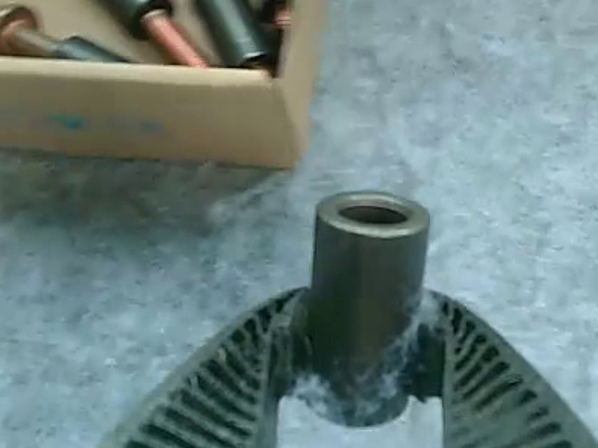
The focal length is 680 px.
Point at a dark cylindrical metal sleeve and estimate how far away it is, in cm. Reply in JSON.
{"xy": [359, 314], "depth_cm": 10.8}
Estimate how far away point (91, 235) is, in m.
0.204
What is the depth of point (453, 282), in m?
0.197
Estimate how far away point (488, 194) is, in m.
0.207
